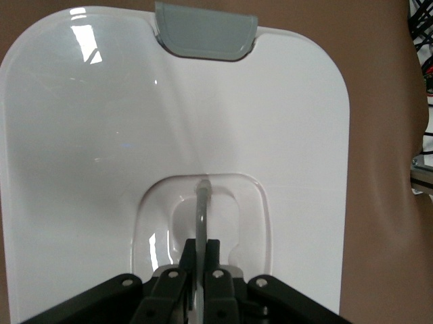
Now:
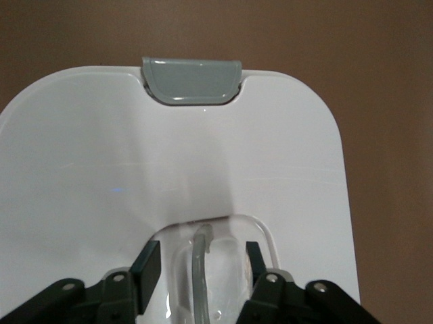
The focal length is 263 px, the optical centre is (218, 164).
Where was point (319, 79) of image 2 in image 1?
hidden
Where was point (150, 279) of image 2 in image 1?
on the gripper
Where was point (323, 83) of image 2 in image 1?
hidden
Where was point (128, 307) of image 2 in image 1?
on the gripper
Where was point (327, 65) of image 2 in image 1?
hidden
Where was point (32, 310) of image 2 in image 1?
on the gripper
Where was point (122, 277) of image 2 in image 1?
on the gripper
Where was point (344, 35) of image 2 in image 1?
hidden
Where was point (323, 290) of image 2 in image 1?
on the gripper
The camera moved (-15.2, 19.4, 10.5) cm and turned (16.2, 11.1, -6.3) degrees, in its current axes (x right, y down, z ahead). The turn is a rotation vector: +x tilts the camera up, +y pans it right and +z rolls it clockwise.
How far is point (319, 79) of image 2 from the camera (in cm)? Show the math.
In image 1: hidden, so can't triangulate
Depth: about 38.4 cm
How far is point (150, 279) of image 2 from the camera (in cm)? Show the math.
In image 1: it moves with the camera, so can't triangulate
Depth: about 14.4 cm
